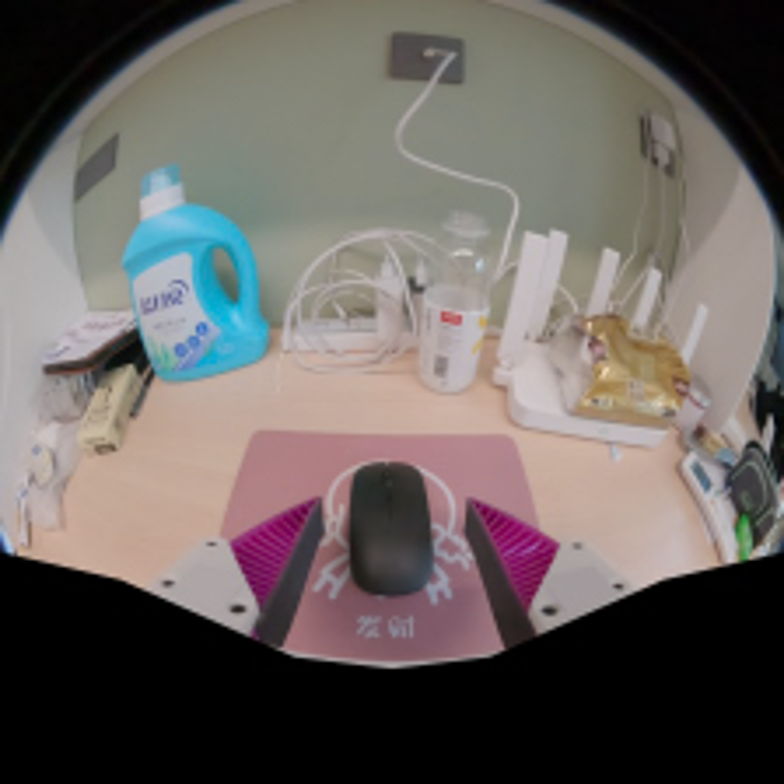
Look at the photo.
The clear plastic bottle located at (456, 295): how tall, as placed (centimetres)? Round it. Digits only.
18
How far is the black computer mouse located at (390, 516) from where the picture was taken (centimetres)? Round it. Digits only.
19
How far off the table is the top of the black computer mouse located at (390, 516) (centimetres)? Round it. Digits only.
4
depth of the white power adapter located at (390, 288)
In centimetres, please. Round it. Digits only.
33
